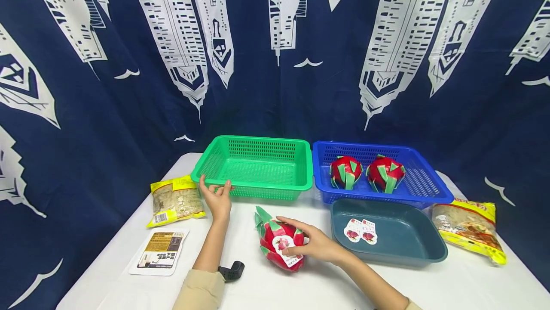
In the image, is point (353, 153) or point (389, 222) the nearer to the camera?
point (389, 222)

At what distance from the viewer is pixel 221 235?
46.7 centimetres

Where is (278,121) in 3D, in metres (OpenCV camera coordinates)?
(0.030, -0.128, 0.706)

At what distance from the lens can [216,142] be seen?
730mm

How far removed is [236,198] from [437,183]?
0.57m

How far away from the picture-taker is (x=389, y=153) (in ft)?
2.37

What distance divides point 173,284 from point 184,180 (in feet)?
1.00

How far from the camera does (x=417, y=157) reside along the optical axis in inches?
26.04

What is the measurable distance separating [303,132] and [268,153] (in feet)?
0.50

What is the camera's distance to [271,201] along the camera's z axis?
63.5 cm

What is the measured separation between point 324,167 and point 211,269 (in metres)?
0.52

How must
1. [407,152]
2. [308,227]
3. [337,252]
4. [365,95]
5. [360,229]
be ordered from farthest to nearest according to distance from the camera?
[407,152] > [365,95] > [360,229] > [308,227] > [337,252]

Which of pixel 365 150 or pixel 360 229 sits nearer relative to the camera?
pixel 360 229

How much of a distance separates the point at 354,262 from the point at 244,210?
1.081 ft

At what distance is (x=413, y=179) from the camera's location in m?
0.65

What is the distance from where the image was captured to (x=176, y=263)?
471 mm

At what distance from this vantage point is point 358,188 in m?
0.68

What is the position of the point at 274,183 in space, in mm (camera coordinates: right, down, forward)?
(16, 105, 700)

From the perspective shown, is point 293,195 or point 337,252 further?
point 293,195

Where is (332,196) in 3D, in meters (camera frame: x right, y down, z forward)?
(0.180, 0.130, 0.584)

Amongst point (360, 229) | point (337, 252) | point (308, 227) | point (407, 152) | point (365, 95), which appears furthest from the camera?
point (407, 152)

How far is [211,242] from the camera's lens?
1.475ft

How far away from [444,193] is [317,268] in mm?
392
